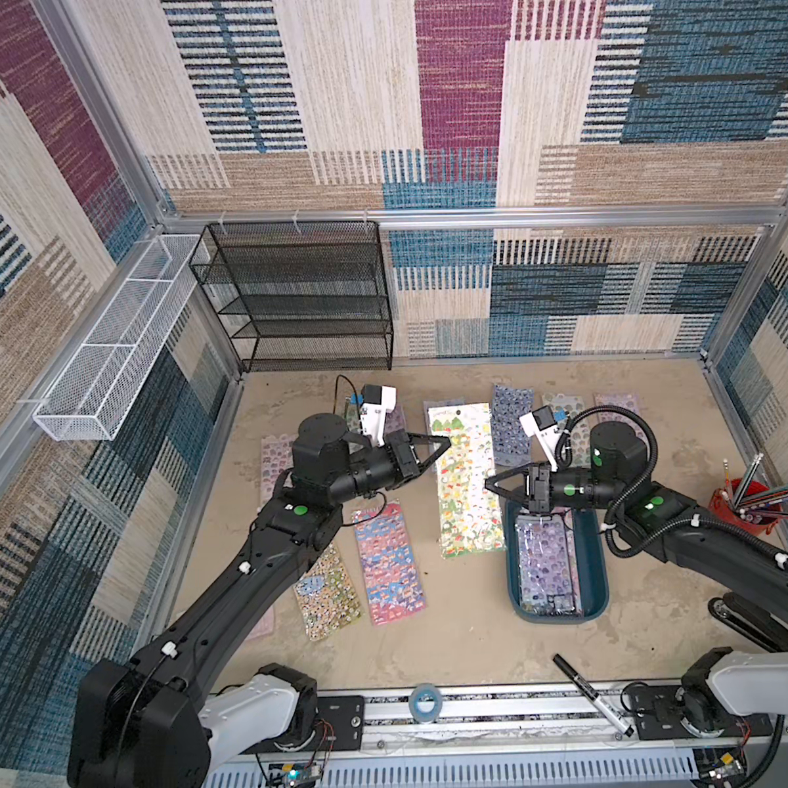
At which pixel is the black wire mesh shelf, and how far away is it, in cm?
(287, 294), 112.0 cm
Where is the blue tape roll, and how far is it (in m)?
(421, 715), 0.753 m
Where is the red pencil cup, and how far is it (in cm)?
(762, 504), 87.0 cm
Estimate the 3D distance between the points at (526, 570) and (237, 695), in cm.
49.7
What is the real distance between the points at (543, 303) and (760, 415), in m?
0.54
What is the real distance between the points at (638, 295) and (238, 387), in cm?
97.7
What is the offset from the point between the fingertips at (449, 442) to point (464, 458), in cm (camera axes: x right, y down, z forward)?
2.2, 2.5, 1.4
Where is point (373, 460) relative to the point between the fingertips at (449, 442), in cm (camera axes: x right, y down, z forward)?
-9.9, 1.8, -7.6
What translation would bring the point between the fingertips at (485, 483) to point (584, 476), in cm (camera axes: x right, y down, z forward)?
13.2, -1.9, -6.2
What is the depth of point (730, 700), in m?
0.62
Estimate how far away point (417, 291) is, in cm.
111.9
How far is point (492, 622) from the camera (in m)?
0.84
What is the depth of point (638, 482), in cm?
61.6
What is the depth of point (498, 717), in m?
0.77
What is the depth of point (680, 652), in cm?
81.4
